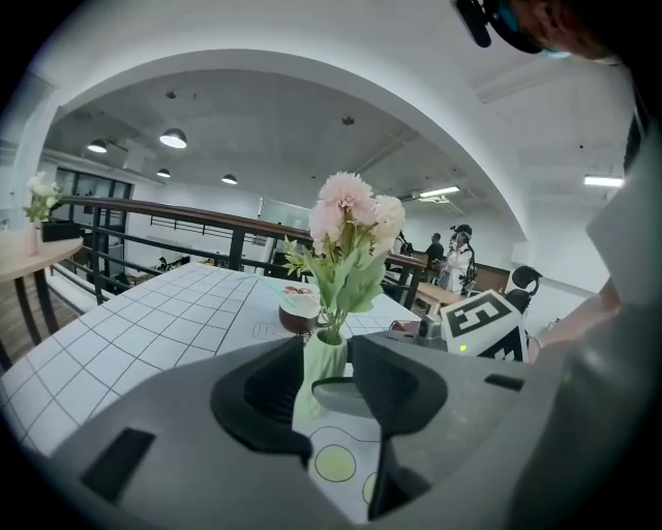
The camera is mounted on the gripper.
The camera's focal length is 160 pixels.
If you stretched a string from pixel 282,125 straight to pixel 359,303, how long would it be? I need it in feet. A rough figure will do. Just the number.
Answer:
14
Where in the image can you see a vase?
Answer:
321,362
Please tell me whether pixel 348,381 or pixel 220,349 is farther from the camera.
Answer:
pixel 220,349
